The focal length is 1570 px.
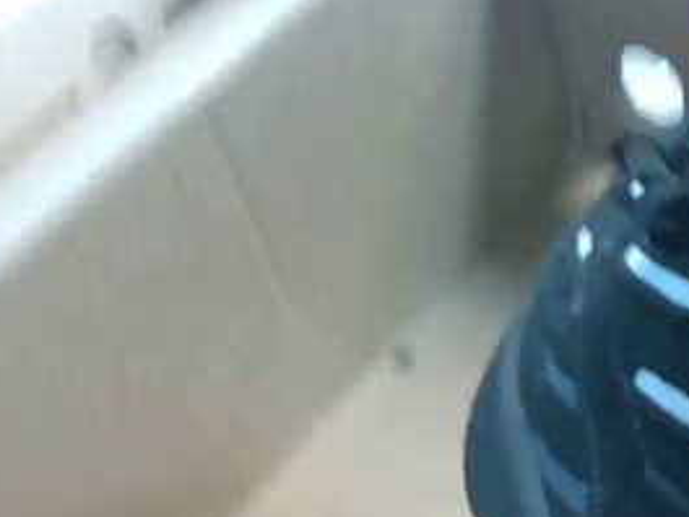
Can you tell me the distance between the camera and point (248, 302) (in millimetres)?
436

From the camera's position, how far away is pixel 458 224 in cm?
49.2

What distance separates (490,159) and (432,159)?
27mm

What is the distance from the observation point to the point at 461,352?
0.49 m

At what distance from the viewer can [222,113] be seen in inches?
16.09

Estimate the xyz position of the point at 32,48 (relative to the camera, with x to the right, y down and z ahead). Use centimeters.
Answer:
(-11.1, -7.5, 57.0)

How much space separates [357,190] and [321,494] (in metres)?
0.09

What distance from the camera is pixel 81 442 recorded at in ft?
1.34

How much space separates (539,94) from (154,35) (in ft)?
0.55

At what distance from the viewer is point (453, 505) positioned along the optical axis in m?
0.46

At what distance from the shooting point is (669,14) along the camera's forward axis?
46.1cm

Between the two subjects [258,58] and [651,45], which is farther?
[651,45]

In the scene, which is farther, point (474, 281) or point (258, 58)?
point (474, 281)

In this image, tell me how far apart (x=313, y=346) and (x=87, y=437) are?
3.13 inches

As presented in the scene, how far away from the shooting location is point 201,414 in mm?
437

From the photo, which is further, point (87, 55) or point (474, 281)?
point (87, 55)

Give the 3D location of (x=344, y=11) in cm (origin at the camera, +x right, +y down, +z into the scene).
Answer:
(0.0, -6.7, 42.8)
